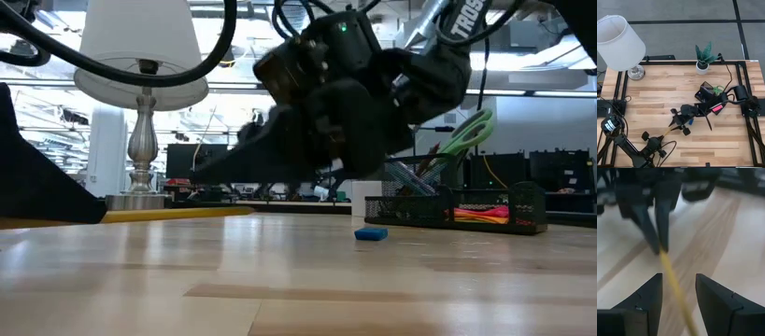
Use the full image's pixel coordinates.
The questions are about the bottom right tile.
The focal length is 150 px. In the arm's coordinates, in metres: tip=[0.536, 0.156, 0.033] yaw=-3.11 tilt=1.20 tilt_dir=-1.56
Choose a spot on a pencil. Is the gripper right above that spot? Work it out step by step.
Pencil: at (674, 282)
Spot straight below the gripper: (673, 309)
Error right in the image ≈ 0.002 m
Error up in the image ≈ 0.030 m
Image right, in the arm's axes = (cos(yaw), sin(yaw)) = (cos(-3.11), sin(-3.11)) = (-1.000, -0.032)
Image up, in the arm's axes = (-sin(yaw), cos(yaw)) = (0.032, -1.000)
Move = error right × image right + error up × image up = 0.002 × (-1.000, -0.032) + 0.030 × (0.032, -1.000) = (-0.001, -0.030) m
Goal = tip + move = (0.536, 0.156) + (-0.001, -0.030) = (0.535, 0.126) m
Length of the move = √((-0.001)² + (-0.030)²) = 0.030 m
Lined up (within 0.02 m)? 0.030 ≥ 0.02, so no
